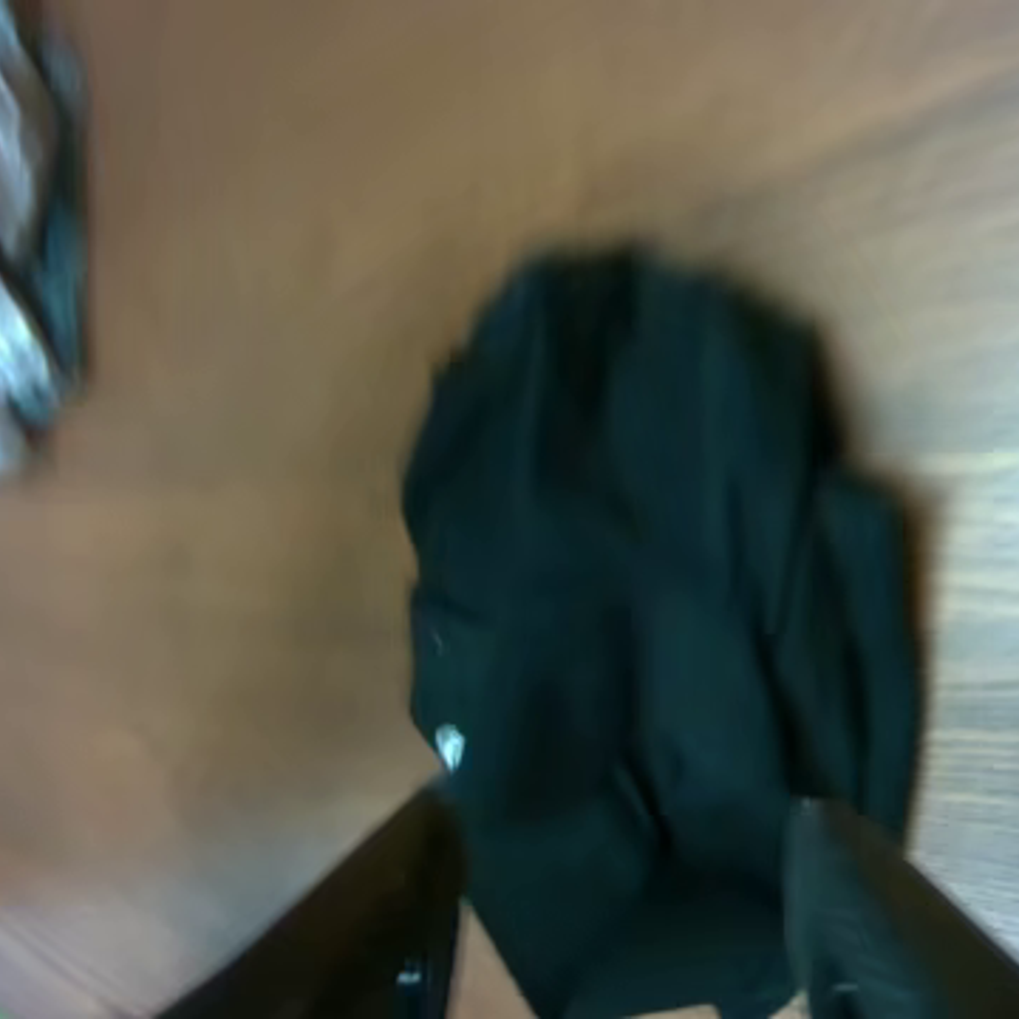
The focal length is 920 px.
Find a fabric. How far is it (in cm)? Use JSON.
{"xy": [666, 683], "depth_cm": 30.3}
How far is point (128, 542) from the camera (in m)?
0.610
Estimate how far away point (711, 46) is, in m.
0.349
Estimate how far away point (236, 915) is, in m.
0.547
